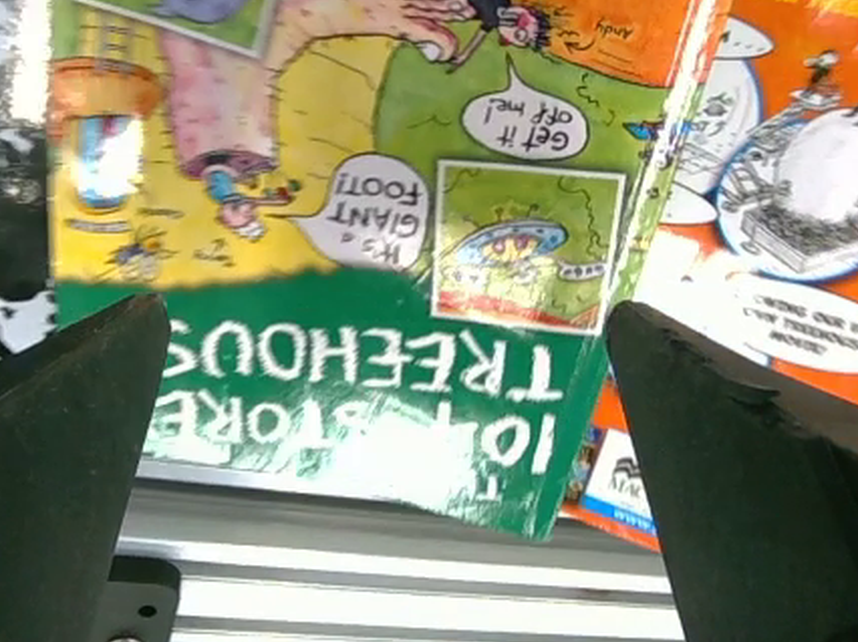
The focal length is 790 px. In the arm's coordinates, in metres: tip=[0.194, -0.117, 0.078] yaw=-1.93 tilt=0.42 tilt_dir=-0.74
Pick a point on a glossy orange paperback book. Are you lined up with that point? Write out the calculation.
Glossy orange paperback book: pixel (846, 236)
Spot straight below the gripper: (367, 250)
Error right in the image ≈ 0.108 m
Error up in the image ≈ 0.003 m
Image right, in the arm's axes = (cos(yaw), sin(yaw)) = (cos(-1.93), sin(-1.93)) = (-0.352, -0.936)
Image up, in the arm's axes = (-sin(yaw), cos(yaw)) = (0.936, -0.352)
Move = error right × image right + error up × image up = 0.108 × (-0.352, -0.936) + 0.003 × (0.936, -0.352) = (-0.035, -0.102) m
Goal = tip + move = (0.194, -0.117) + (-0.035, -0.102) = (0.159, -0.219) m
Length of the move = √((-0.035)² + (-0.102)²) = 0.108 m
Lined up (within 0.02 m)? 0.108 ≥ 0.02, so no
